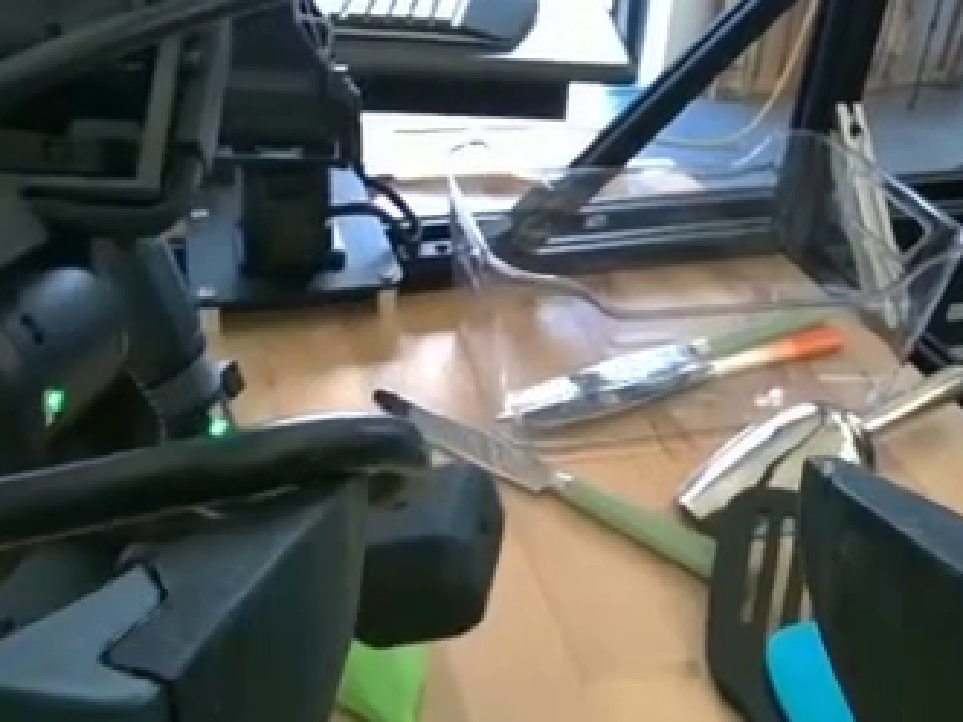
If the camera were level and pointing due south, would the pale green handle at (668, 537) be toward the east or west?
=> West.
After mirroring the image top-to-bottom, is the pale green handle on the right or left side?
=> Right.
